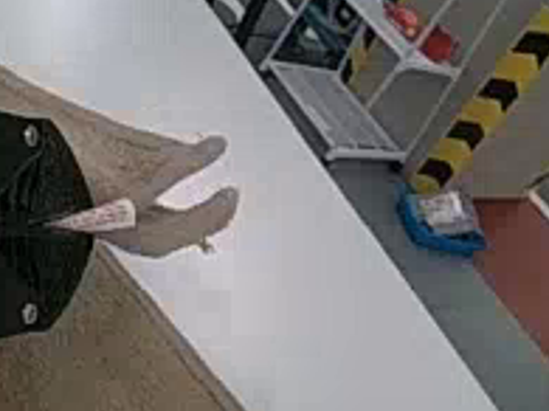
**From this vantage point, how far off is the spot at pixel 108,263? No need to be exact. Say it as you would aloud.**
Three hundred twenty-six millimetres

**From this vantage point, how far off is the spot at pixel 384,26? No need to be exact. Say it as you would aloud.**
Two thousand one hundred four millimetres

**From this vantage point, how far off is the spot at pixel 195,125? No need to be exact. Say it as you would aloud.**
Four hundred eighty millimetres

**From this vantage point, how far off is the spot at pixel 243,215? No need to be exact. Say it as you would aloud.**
Four hundred twenty-six millimetres

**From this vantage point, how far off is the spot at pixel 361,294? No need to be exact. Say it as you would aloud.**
Four hundred twenty-two millimetres

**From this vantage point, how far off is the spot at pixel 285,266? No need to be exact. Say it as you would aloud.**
Four hundred seven millimetres

